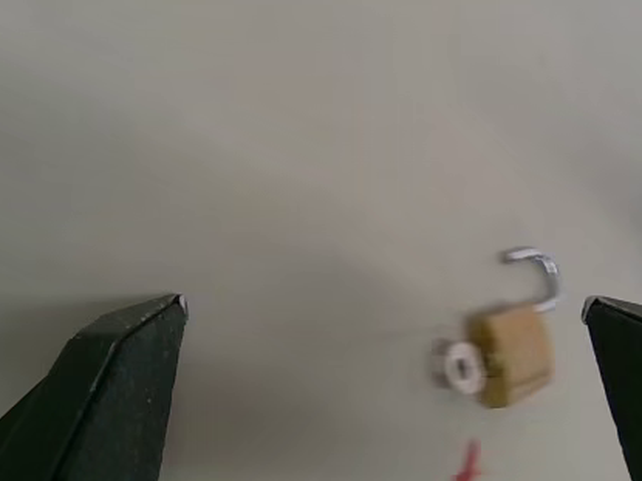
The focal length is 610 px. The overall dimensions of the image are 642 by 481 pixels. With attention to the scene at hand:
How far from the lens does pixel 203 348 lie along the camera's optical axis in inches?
4.19

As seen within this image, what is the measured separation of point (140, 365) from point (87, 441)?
0.02 meters

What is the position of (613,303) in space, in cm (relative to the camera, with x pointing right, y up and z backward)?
(4.6, -1.0, -9.4)

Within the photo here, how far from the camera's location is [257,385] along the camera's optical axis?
4.39 inches

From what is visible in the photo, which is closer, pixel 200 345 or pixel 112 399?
pixel 112 399

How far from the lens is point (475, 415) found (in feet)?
0.51

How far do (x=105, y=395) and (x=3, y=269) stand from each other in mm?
33

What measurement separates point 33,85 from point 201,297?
0.04 meters

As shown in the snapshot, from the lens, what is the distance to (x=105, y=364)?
71 millimetres

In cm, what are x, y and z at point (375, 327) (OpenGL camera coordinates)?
(1.2, -2.0, -13.7)

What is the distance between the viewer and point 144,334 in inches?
3.25

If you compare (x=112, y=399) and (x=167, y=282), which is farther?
(x=167, y=282)

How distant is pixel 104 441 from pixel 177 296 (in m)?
0.04

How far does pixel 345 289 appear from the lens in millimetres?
132

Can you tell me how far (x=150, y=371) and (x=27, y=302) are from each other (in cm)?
2.3

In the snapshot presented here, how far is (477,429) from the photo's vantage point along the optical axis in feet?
0.51

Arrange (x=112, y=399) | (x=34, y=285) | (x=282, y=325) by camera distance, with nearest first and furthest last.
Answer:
(x=112, y=399) < (x=34, y=285) < (x=282, y=325)

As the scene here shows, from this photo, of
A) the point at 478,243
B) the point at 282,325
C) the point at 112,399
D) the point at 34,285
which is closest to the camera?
the point at 112,399

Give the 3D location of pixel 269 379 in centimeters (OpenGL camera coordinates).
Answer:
(-0.9, -2.6, -11.4)

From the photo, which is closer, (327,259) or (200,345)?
(200,345)

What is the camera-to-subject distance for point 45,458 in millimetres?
60

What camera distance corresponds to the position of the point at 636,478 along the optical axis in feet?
0.27
